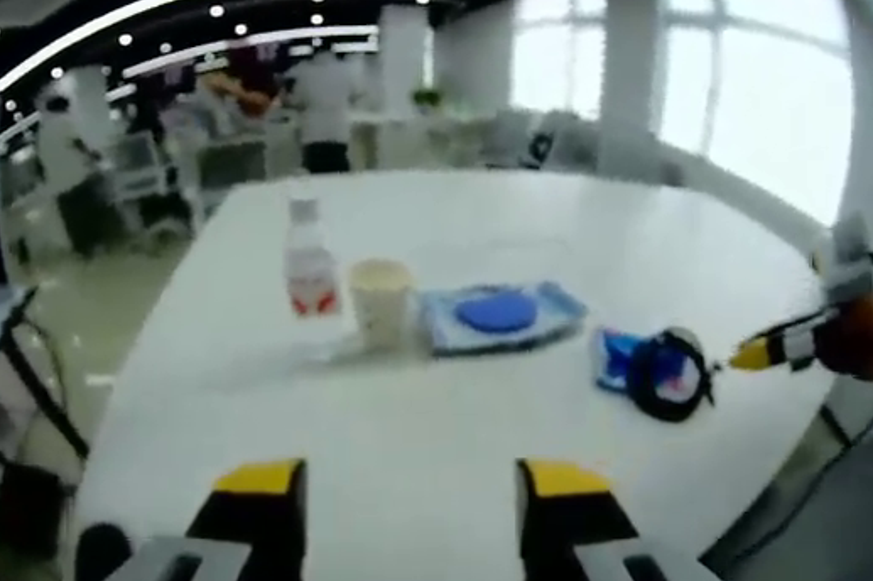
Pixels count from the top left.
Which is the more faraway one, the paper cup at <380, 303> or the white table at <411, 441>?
the paper cup

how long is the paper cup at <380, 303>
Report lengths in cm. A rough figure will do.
10 cm

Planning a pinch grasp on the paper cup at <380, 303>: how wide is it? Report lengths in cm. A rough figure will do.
5 cm

